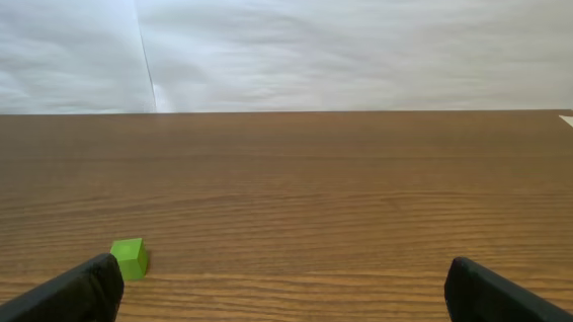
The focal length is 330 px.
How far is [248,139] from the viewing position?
53.6cm

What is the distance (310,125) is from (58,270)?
41.2 cm

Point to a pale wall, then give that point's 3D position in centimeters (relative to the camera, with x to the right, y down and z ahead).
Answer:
(364,48), at (13.4, -19.3, 57.2)

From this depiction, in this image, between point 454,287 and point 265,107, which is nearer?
point 454,287

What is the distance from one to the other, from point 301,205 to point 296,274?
4.11 inches

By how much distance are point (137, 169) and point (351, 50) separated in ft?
1.30

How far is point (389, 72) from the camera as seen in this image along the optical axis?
0.59 metres

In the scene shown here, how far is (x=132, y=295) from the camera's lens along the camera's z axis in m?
0.28

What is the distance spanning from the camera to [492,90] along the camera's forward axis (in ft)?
2.02

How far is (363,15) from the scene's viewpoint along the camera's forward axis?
1.788 feet

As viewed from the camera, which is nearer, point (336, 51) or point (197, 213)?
point (197, 213)

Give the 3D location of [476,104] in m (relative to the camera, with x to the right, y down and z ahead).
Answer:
(0.360, -0.107, 0.631)

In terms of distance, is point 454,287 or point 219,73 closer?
point 454,287

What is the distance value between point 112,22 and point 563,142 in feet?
2.48

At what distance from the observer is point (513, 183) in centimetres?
43.1

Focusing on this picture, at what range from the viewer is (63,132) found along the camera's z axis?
56.0 centimetres

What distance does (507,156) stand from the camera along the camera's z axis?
0.49 metres

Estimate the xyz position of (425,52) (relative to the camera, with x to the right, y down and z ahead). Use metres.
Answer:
(0.240, -0.188, 0.576)
